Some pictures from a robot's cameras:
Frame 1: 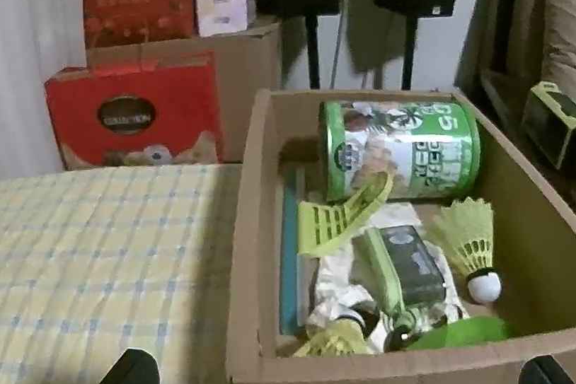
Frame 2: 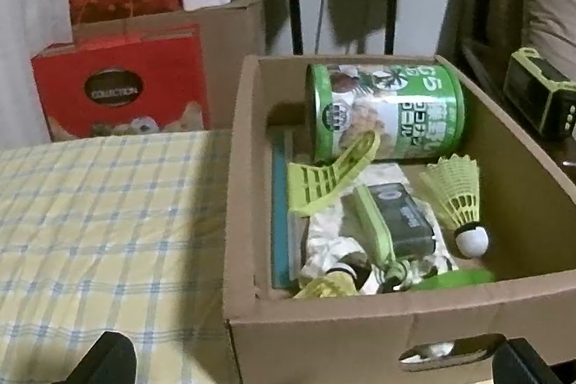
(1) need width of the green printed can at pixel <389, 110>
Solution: 93 mm
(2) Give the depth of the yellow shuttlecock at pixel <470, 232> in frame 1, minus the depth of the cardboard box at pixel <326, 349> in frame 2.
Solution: 146 mm
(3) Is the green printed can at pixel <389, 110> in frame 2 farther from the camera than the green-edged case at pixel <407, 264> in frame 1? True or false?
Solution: true
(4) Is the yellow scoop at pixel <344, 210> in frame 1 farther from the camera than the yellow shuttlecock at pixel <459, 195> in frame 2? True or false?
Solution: true
